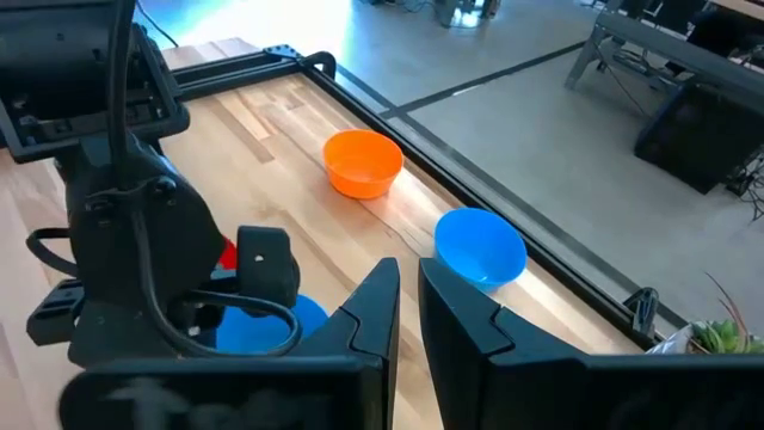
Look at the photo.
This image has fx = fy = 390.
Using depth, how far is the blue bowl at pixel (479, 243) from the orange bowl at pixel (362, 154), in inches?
about 8.9 in
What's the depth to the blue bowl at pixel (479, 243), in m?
about 0.532 m
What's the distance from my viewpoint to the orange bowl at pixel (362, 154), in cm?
about 61.6 cm
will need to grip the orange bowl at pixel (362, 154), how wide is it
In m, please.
about 0.116 m
